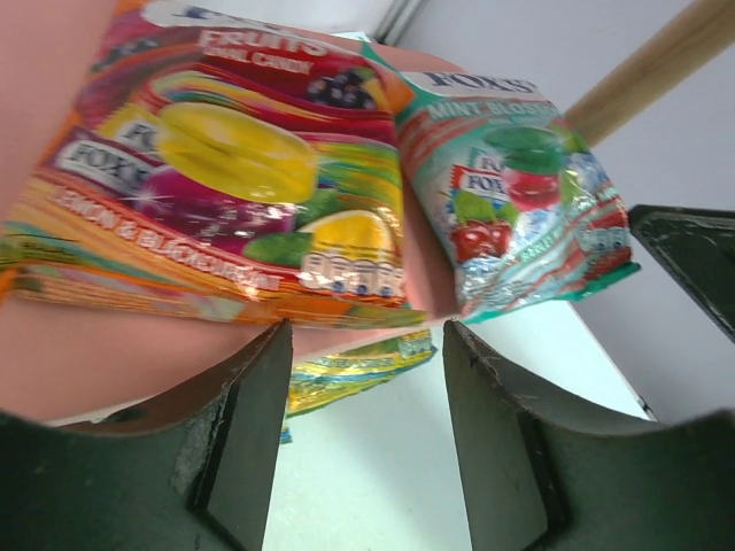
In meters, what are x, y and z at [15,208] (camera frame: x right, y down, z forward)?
(-0.099, -0.020, 0.123)

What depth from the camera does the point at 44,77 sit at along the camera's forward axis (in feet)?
0.491

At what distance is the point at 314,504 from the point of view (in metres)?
0.330

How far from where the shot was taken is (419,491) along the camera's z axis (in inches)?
14.77

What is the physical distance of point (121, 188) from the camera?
129 millimetres

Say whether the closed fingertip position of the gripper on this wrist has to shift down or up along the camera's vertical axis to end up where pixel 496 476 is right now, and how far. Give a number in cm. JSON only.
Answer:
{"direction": "down", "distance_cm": 2.1}

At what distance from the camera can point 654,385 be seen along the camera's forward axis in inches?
24.53

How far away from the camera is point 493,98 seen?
0.243 meters

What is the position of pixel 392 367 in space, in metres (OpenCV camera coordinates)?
(0.016, 0.067, 0.338)

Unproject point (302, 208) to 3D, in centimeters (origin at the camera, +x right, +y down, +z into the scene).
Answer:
(-2.3, -2.3, 14.9)

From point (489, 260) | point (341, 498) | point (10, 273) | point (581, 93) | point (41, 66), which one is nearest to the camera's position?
point (10, 273)

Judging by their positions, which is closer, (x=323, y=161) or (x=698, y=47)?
(x=323, y=161)

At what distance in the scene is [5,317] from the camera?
124 millimetres

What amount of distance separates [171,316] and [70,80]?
89 millimetres

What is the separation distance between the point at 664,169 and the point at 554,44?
19.6 cm

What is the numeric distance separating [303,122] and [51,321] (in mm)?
99

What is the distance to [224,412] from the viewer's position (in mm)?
83

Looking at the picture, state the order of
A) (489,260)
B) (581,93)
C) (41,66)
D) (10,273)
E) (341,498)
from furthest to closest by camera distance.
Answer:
(581,93) > (341,498) > (489,260) > (41,66) > (10,273)

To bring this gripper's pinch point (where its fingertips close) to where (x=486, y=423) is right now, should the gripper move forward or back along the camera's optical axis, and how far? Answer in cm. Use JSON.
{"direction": "back", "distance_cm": 5.5}

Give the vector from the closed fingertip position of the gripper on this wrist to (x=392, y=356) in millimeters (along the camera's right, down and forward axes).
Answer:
(17, 40, 186)

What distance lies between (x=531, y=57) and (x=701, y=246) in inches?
17.52

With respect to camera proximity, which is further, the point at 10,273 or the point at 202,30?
the point at 202,30

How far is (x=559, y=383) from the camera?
518 mm

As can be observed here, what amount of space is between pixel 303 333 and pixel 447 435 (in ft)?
0.941

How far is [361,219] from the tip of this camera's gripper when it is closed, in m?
0.038

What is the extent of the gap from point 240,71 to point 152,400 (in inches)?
4.46
